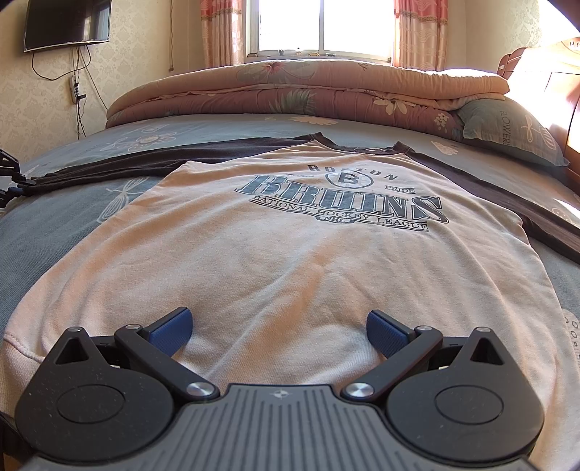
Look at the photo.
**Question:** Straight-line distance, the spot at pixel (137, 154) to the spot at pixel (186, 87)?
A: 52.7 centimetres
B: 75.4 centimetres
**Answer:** B

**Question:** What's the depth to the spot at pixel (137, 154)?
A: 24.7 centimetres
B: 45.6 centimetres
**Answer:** B

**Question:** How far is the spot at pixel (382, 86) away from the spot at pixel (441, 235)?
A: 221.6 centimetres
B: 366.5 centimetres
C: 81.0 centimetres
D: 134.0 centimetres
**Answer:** C

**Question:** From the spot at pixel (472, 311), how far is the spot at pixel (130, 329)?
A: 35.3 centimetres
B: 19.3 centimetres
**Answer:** B

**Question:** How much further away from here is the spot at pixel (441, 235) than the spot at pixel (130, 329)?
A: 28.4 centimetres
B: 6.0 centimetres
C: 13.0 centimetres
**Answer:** C

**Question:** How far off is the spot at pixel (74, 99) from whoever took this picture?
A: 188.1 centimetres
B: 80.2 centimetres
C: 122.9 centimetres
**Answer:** C

